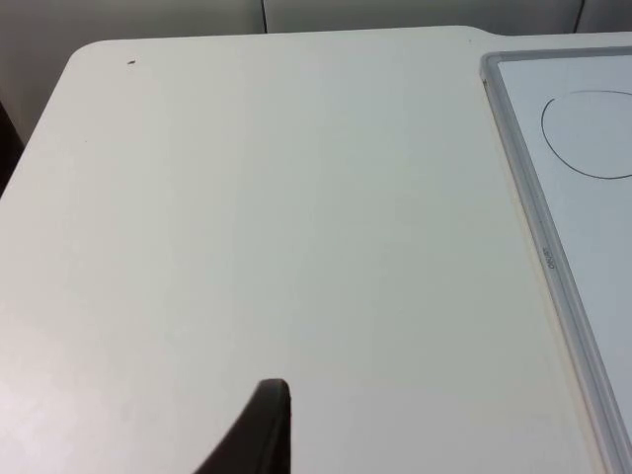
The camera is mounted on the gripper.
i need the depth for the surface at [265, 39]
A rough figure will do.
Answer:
29 inches.
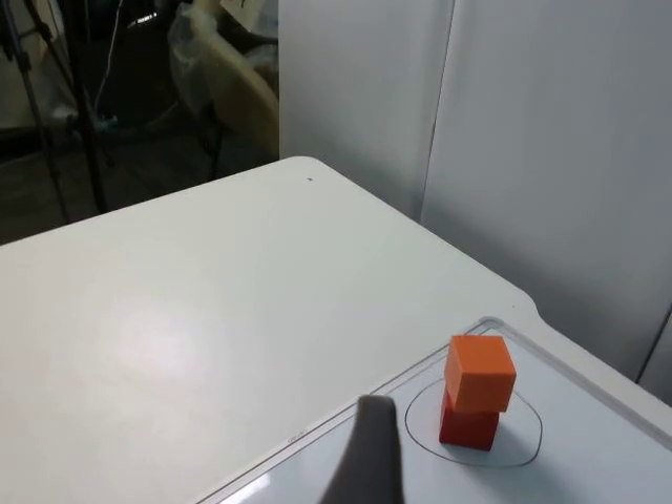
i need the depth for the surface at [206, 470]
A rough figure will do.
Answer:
23 inches.
